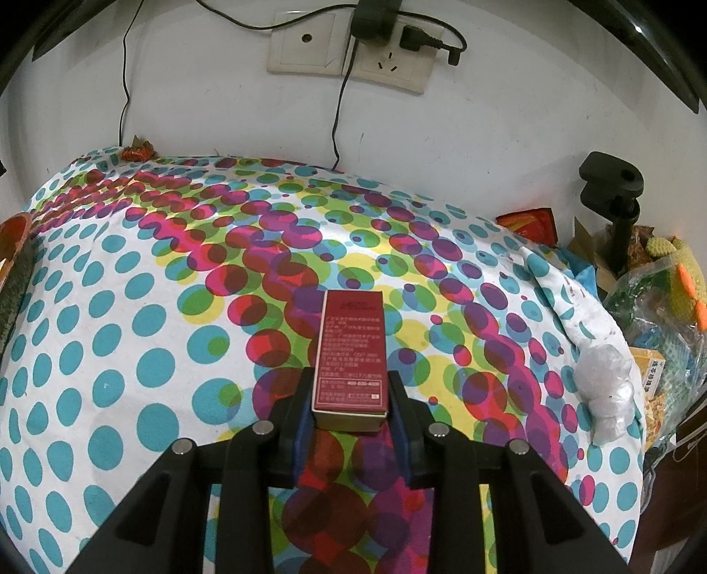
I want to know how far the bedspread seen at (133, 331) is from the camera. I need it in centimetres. approximately 12.5 cm
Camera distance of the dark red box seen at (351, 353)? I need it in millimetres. approximately 108 mm
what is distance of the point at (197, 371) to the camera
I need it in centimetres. approximately 12.1 cm
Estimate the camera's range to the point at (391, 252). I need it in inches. approximately 8.2 in
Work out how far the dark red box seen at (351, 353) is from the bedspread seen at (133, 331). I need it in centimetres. approximately 13.2 cm
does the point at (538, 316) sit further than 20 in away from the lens no
